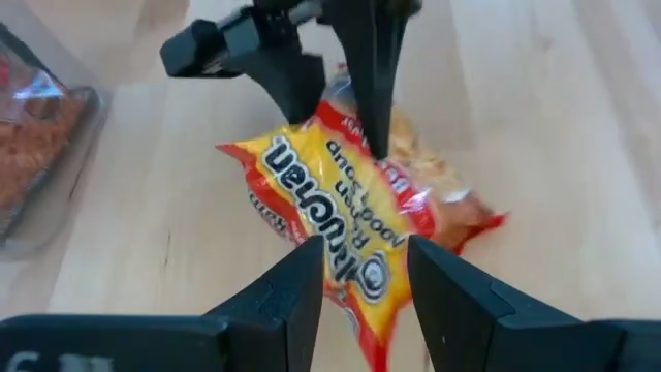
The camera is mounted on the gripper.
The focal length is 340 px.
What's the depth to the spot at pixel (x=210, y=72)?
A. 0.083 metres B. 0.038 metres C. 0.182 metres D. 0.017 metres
C.
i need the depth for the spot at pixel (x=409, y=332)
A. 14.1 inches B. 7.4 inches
B.
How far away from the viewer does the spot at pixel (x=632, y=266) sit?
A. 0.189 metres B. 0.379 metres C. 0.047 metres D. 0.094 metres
A.
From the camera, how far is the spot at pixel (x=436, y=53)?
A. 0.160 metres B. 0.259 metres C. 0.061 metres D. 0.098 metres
B.
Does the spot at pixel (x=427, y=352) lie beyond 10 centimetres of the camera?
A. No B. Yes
B.
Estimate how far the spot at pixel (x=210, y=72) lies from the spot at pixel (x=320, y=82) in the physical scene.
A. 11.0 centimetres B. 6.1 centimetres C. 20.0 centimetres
B.
